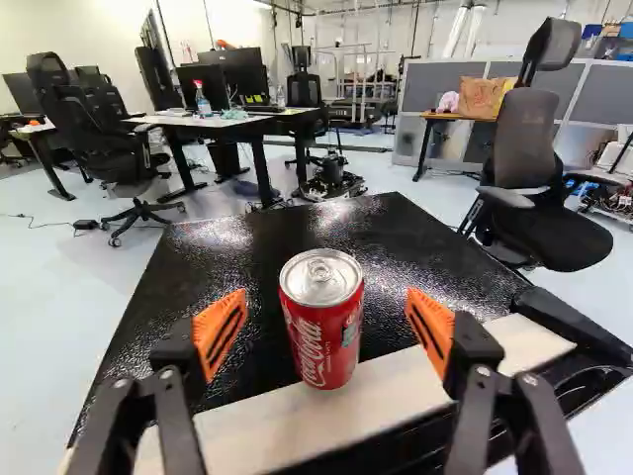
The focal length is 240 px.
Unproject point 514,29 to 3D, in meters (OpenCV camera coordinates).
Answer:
(4.213, -4.839, 4.997)

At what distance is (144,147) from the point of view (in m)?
1.58

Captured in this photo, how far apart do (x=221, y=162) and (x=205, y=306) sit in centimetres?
326.5

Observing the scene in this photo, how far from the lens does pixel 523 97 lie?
40.54 inches

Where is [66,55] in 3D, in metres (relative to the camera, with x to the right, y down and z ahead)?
(-4.298, -3.184, 3.658)

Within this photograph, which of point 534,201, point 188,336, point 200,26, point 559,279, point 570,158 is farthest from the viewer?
point 200,26

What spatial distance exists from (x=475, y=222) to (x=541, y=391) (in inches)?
48.60

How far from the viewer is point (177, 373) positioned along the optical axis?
0.11m

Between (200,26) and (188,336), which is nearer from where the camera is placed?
(188,336)

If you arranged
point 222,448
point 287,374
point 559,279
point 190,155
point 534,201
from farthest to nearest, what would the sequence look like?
point 190,155 > point 559,279 > point 534,201 > point 287,374 > point 222,448

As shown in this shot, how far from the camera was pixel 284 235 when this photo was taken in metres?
0.39

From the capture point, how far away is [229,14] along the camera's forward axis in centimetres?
511.9

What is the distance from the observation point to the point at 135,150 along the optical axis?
1556 millimetres

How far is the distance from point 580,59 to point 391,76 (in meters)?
4.10

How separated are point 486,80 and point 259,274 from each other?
278.9 centimetres

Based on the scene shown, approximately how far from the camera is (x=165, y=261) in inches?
12.93

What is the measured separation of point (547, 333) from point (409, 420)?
6.74 inches

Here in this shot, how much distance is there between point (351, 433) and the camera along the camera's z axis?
6.52 inches

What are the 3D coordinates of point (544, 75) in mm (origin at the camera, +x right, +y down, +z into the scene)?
(2347, -1834, 2423)

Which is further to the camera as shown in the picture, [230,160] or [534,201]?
[230,160]

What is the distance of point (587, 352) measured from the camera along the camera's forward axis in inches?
8.33

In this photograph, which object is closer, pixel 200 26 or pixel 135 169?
pixel 135 169

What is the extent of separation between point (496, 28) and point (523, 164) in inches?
263.83
